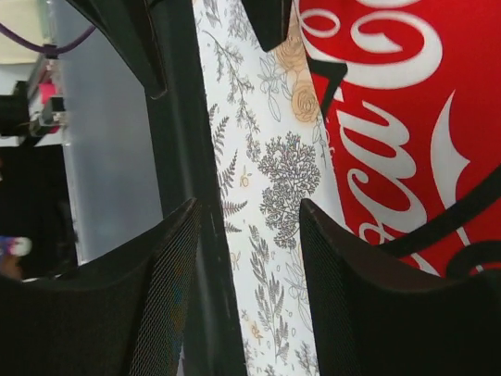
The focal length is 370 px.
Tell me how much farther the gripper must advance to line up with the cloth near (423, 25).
The cloth near (423, 25): 5.0 cm.

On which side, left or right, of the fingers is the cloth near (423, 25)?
Should be right.

